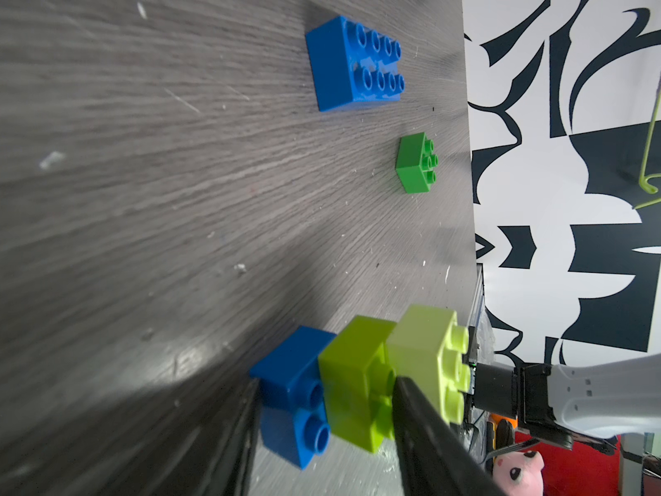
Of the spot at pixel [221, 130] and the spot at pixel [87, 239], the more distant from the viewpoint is the spot at pixel [221, 130].
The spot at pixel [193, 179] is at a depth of 7 centimeters.
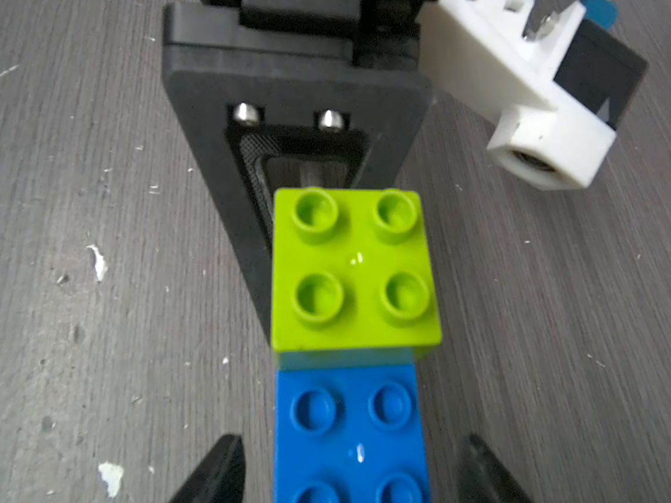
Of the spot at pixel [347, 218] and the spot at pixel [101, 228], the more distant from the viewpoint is the spot at pixel [101, 228].
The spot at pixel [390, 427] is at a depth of 8 centimeters.
